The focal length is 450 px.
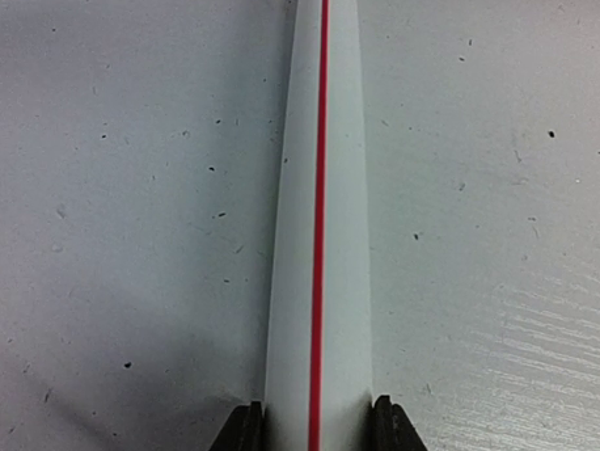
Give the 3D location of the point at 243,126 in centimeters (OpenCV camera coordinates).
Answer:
(-2.0, -3.4, 15.0)

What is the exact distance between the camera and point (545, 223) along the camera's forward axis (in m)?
0.122

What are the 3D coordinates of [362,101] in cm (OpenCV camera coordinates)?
(2.2, -4.3, 15.1)

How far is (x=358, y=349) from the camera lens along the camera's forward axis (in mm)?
107

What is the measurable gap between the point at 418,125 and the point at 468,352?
0.251ft

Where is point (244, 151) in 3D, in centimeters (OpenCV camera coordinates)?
(-1.8, -2.4, 14.5)

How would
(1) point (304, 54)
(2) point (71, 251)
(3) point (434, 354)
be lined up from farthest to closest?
1. (1) point (304, 54)
2. (2) point (71, 251)
3. (3) point (434, 354)

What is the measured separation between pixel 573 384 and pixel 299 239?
85 millimetres

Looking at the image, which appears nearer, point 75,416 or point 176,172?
point 75,416

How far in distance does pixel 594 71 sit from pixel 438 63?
71 millimetres

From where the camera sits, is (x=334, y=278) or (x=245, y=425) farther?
(x=334, y=278)

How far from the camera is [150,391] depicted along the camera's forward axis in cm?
11.0

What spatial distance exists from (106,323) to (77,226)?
0.122 feet

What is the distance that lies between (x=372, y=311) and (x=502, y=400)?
4.2cm

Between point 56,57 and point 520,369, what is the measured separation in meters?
0.229

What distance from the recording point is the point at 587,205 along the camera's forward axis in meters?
0.123

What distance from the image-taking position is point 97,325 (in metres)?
0.120

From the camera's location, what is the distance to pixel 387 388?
0.106 meters

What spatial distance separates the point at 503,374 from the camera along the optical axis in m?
0.103

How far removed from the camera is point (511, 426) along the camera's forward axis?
3.81 inches

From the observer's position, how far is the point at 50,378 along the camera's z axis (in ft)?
0.371

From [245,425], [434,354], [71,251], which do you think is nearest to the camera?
[245,425]

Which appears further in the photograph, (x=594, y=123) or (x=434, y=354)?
(x=594, y=123)
